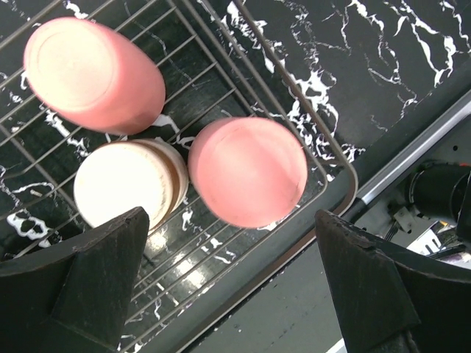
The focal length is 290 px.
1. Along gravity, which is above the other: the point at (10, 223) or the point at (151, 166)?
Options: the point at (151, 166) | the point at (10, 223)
the point at (151, 166)
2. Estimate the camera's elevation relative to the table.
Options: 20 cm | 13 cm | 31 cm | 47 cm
31 cm
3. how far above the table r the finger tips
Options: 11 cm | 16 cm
16 cm
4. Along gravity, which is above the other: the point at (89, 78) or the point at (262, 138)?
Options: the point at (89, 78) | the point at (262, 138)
the point at (262, 138)
